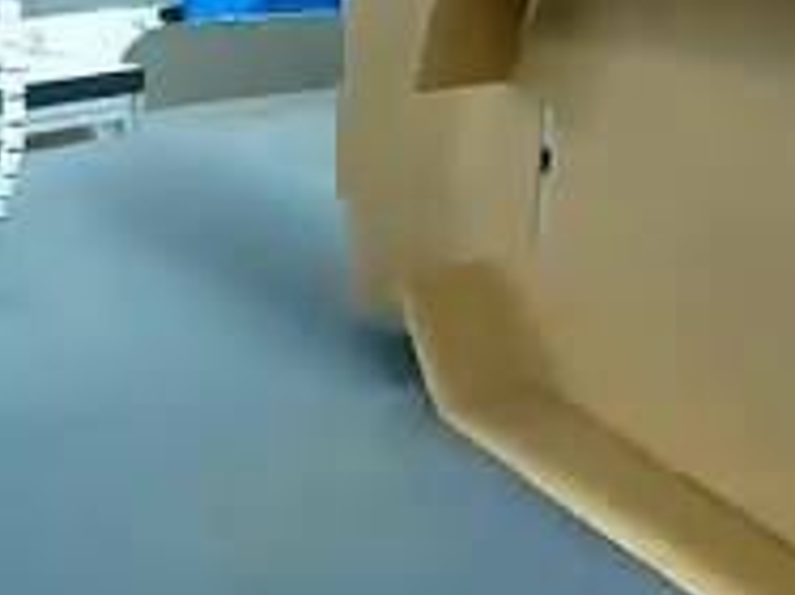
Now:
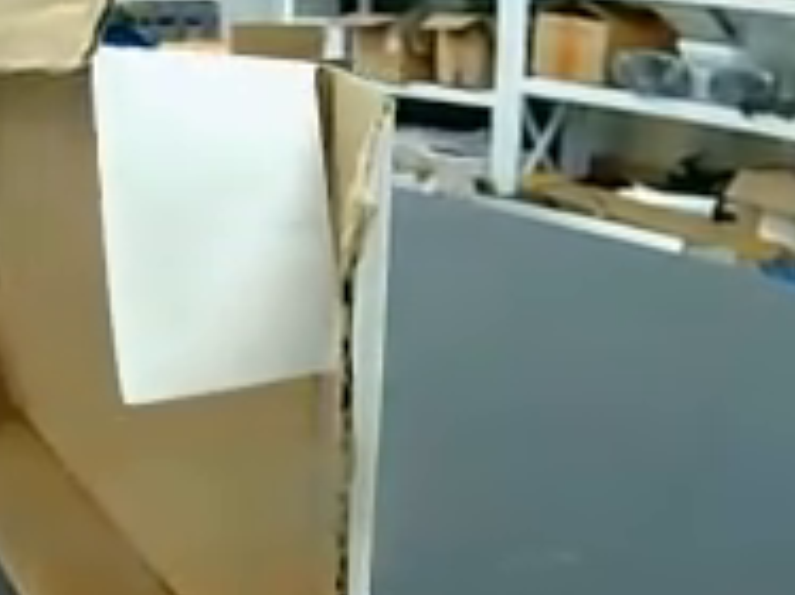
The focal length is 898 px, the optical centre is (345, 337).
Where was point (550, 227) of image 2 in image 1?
out of view
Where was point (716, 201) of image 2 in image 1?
out of view
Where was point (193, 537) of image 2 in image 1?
out of view
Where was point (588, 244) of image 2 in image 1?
out of view
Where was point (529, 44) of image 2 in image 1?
hidden
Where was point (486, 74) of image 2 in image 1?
hidden
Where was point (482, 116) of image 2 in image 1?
hidden
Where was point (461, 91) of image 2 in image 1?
hidden
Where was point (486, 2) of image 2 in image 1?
out of view
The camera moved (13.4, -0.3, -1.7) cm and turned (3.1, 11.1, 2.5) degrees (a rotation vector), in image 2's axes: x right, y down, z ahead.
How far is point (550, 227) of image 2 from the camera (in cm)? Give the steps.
Match in image 1: out of view, so can't triangulate
Depth ≈ 64.2 cm
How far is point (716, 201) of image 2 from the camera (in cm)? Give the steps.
Match in image 1: out of view, so can't triangulate
Depth ≈ 260.3 cm
